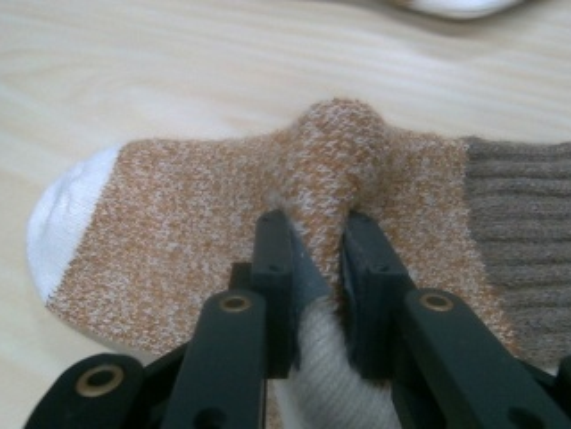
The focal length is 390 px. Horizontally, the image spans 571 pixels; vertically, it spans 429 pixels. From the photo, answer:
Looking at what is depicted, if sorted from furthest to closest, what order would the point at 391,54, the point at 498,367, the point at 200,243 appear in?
1. the point at 391,54
2. the point at 200,243
3. the point at 498,367

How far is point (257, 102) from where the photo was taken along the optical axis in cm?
20.4

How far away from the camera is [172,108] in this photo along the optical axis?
8.23 inches

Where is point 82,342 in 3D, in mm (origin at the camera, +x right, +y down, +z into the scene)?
(-91, 57, 171)

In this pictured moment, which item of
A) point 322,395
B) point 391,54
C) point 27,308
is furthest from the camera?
point 391,54

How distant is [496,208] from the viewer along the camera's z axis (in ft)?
0.488

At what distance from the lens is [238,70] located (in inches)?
8.37

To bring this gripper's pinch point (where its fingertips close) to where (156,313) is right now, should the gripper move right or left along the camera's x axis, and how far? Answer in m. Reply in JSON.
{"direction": "left", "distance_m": 0.051}

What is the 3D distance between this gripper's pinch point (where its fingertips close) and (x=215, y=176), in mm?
60

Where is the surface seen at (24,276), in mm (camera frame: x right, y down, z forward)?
(-128, 30, 185)

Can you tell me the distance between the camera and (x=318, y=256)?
0.305 ft

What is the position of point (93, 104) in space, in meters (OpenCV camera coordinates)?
(-0.108, -0.062, 0.215)

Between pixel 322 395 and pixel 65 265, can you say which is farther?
pixel 65 265

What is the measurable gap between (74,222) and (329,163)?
0.393 ft

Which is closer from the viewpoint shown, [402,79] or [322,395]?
[322,395]

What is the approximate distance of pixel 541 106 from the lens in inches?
7.40

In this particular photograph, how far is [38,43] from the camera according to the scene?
9.25 inches

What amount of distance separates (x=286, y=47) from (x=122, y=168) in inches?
4.42

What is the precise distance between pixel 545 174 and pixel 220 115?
0.153 metres

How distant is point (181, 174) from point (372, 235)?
98 millimetres

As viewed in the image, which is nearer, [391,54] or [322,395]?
[322,395]

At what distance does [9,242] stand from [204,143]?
0.116 meters

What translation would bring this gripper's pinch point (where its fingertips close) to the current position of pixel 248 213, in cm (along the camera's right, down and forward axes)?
(-1.9, -0.7, 2.6)

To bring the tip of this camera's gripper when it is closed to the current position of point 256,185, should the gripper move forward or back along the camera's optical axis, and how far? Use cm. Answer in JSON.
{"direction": "forward", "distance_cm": 2.7}

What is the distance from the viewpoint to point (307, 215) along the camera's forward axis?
0.096 metres

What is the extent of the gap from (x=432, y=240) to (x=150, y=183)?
0.374 ft

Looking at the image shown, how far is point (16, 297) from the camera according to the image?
182 millimetres
